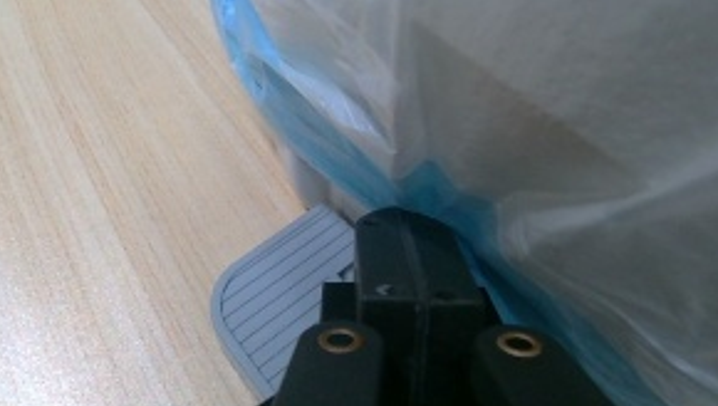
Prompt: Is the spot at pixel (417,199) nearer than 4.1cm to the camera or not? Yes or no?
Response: No.

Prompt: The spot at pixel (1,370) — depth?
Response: 10.5cm.

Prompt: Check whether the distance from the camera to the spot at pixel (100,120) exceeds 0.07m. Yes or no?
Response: Yes.

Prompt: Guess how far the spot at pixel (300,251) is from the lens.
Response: 10.9cm.

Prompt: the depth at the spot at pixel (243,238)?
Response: 12.9cm.

